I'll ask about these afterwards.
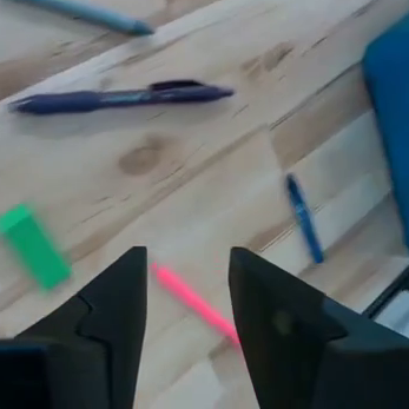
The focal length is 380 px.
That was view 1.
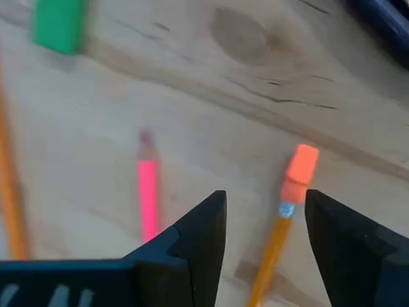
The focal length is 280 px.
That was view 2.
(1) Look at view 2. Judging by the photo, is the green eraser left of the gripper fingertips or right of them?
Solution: Left.
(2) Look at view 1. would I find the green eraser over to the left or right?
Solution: Left.
